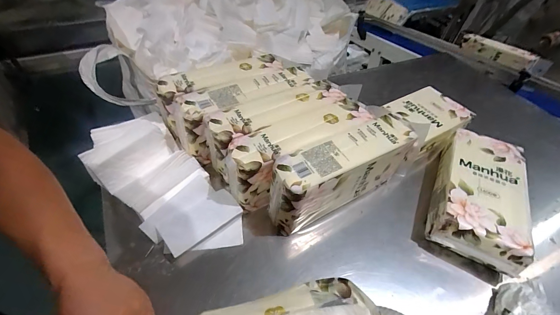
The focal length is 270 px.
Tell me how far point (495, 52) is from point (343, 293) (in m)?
1.324

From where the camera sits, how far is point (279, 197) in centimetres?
50.2

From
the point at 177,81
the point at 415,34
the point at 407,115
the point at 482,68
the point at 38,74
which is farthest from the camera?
the point at 38,74

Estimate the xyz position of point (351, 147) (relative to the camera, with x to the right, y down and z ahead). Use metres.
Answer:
(0.142, -0.020, 0.537)

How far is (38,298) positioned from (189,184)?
29.7 centimetres

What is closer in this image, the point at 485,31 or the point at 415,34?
the point at 415,34

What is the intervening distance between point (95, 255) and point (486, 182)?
0.713m

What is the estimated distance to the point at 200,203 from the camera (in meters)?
0.557

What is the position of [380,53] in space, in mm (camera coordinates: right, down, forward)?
(614, -635, 1645)

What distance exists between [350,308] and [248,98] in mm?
456

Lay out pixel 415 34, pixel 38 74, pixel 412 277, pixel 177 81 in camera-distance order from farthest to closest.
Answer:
pixel 38 74 → pixel 415 34 → pixel 177 81 → pixel 412 277

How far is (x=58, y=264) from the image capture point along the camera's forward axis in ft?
1.007

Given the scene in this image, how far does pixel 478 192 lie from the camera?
1.835 feet

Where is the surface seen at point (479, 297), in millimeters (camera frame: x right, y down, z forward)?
(379, 265, 512)

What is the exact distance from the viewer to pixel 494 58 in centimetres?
116.1

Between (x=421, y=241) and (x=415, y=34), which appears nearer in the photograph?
(x=421, y=241)

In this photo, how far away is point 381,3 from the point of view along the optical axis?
1472mm

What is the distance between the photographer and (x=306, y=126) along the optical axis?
568 mm

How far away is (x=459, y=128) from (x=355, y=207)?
343 millimetres

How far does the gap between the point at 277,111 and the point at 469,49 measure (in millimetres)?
1139

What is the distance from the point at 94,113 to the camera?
196.0 centimetres

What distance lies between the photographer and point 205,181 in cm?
58.8

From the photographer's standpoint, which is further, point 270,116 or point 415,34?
point 415,34
